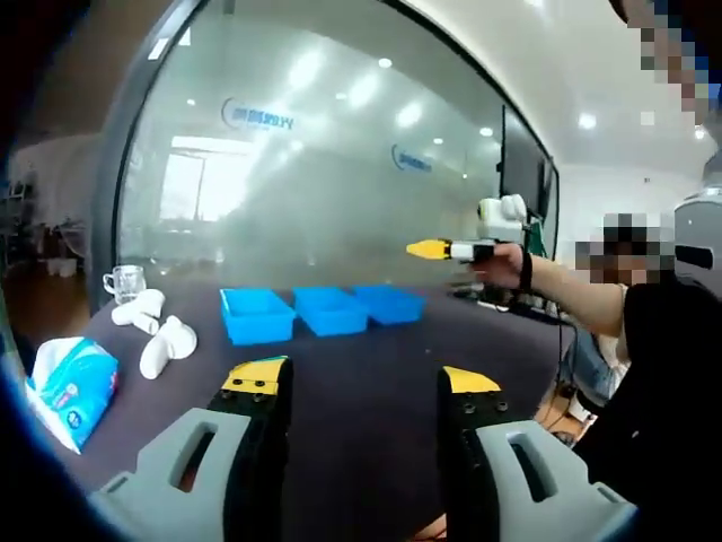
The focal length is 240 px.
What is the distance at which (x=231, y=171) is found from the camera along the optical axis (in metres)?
0.57

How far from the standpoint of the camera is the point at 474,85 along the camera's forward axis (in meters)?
1.14

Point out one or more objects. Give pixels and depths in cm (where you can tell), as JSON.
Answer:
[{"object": "soft tissue pack", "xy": [70, 382]}, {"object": "clear glass", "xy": [124, 282]}, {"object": "bins", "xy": [325, 311]}, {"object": "table", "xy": [361, 384], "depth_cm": 29.4}]

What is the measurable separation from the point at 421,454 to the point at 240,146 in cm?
77.6

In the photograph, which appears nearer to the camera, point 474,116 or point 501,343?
point 501,343

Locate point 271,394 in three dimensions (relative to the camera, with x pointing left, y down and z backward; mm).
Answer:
(34, 47, -70)

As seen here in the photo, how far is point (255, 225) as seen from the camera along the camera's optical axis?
2.109 ft

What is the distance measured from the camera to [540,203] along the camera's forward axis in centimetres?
101.4

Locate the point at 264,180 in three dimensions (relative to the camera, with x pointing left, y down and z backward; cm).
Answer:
(30.4, -24.2, -63.0)

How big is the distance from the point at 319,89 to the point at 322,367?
0.82 meters

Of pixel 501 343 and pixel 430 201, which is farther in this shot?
pixel 430 201

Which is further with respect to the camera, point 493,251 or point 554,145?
point 554,145

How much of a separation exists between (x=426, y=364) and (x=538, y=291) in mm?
220

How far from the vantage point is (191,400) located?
0.18m

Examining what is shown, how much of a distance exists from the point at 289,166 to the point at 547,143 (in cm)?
304.0

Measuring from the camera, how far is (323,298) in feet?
1.87

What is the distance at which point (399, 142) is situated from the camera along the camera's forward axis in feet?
2.90

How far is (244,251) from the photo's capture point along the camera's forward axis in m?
0.64
